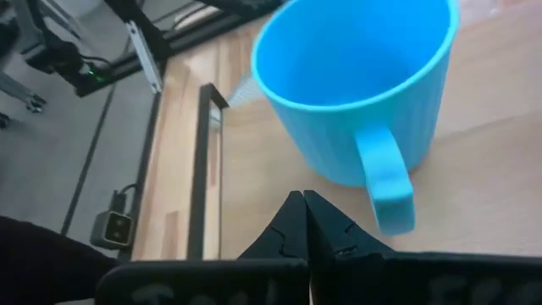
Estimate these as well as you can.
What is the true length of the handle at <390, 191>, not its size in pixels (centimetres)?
4.2 cm
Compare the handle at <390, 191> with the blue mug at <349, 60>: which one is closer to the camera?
the handle
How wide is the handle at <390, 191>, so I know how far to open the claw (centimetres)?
1.4 cm
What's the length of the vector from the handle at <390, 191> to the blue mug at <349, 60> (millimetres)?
109 mm
